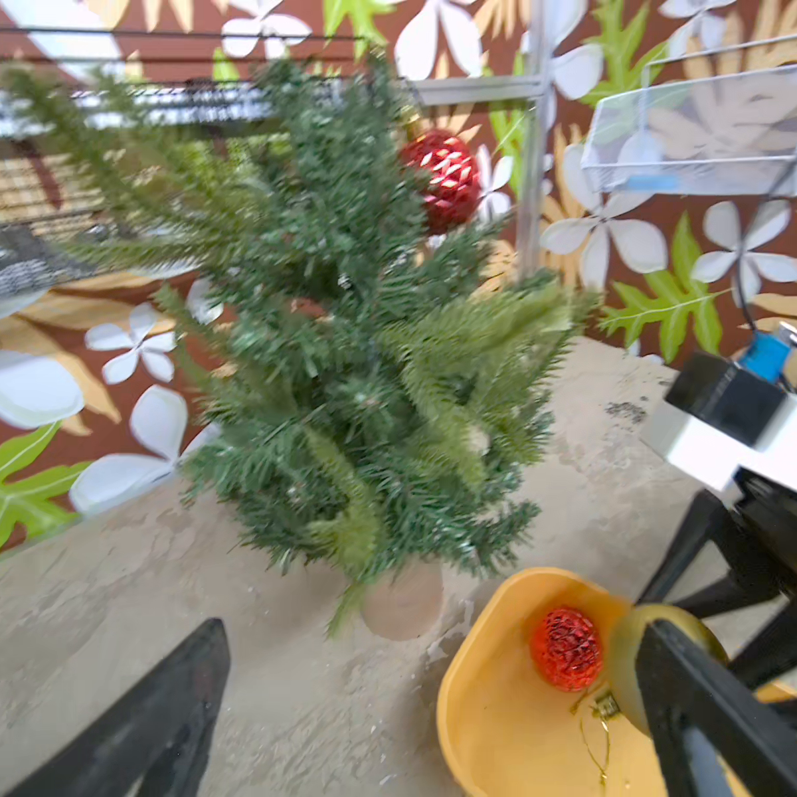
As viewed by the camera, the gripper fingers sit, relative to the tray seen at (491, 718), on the left.
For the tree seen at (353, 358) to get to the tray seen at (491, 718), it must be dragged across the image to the right.
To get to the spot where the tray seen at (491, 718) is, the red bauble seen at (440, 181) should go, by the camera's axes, 4.0 centimetres right, 33.7 centimetres down and 9.5 centimetres forward.
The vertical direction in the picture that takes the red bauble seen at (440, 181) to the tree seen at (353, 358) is down.
